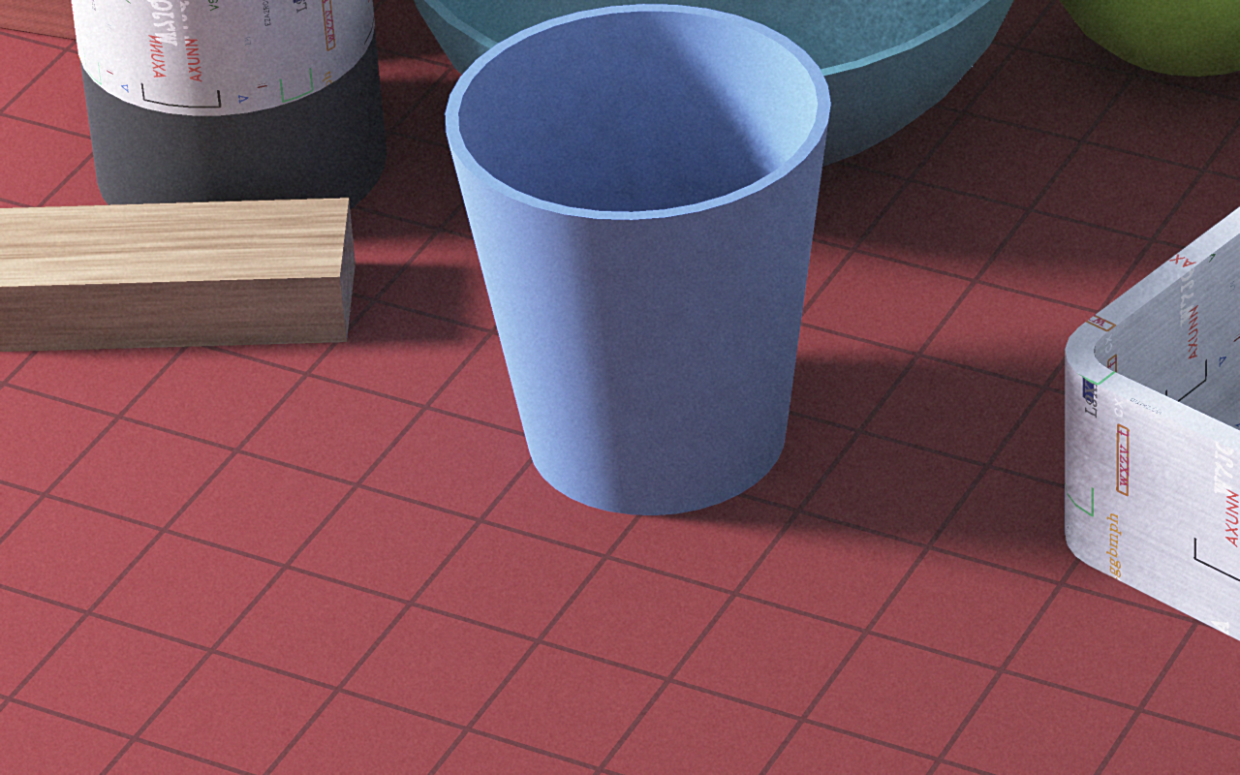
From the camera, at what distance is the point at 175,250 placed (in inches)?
49.49

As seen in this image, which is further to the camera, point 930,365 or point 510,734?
point 930,365

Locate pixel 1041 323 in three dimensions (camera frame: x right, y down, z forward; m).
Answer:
(0.104, -0.016, 1.248)

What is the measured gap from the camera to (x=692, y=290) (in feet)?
3.76

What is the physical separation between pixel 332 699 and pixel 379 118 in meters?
0.21

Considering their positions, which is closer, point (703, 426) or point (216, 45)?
point (703, 426)

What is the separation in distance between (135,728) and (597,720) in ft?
0.34

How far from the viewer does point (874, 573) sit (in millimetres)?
1173

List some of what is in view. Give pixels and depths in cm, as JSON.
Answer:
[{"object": "cup", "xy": [650, 298], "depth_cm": 114.5}]

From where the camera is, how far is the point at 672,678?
1147 millimetres

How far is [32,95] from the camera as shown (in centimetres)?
135.3

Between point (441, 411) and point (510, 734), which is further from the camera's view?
point (441, 411)

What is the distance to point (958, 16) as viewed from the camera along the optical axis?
1254 mm

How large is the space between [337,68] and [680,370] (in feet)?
0.53

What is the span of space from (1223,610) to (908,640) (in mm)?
72

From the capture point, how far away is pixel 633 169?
3.987 feet

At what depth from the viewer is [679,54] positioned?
3.936 ft

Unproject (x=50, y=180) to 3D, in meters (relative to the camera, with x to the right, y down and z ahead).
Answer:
(-0.148, -0.054, 1.320)
